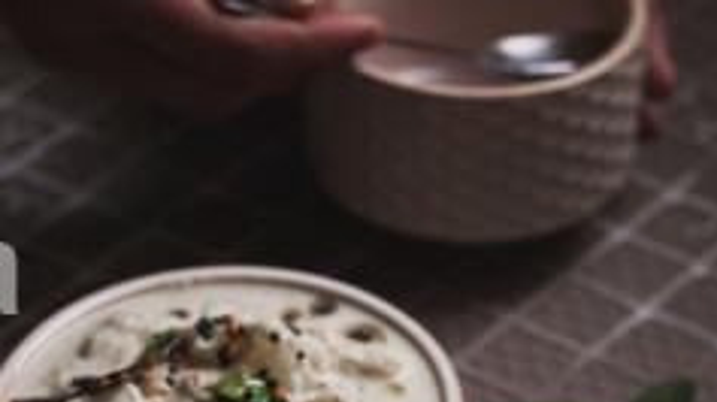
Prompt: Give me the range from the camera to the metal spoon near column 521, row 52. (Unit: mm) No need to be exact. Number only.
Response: 1152

